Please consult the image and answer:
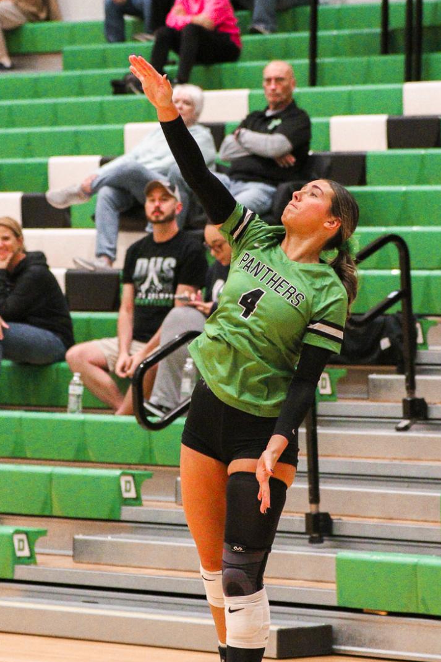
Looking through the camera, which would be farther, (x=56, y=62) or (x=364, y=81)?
(x=56, y=62)

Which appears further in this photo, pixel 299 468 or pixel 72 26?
pixel 72 26

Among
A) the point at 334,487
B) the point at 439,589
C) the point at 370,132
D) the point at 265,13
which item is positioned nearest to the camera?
the point at 439,589

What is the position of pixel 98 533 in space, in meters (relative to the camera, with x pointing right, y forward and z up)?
(-0.49, 14.14, -0.81)

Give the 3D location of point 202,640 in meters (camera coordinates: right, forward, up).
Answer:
(-0.06, 12.05, -1.06)

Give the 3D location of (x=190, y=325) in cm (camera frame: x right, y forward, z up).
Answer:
(-12, 1466, 2)

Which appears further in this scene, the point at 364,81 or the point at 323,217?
the point at 364,81

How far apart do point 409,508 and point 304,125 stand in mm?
3993

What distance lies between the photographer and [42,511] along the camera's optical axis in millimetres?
14304

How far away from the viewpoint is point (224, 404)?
8371mm

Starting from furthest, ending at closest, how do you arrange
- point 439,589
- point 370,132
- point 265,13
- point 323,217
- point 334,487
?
point 265,13
point 370,132
point 334,487
point 439,589
point 323,217

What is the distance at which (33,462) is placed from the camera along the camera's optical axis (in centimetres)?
1544

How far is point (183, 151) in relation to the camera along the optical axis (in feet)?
27.0

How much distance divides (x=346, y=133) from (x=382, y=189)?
1.54 m

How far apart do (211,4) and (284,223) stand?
11995mm

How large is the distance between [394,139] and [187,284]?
3.41 metres

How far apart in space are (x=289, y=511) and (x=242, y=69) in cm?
767

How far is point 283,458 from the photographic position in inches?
324

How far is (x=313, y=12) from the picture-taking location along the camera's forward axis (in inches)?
797

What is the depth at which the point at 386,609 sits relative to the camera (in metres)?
11.9

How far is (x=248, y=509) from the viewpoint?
8172mm

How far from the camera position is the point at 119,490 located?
46.1 feet

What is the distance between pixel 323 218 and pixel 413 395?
19.2 ft
